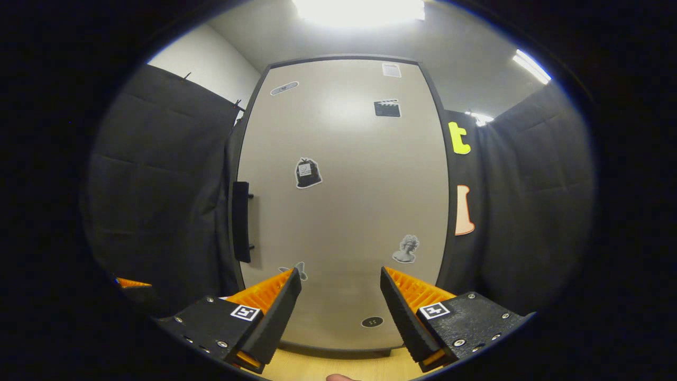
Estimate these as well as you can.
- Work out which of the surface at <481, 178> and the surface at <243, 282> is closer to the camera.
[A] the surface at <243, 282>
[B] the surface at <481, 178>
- A
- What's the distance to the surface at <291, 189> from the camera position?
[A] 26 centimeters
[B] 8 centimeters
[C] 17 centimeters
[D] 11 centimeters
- A
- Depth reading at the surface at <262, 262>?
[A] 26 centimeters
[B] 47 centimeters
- A
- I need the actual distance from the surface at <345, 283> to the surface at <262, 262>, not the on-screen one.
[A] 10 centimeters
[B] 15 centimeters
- B
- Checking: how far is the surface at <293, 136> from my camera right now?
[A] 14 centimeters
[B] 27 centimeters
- B
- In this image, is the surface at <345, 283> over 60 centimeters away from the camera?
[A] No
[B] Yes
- A
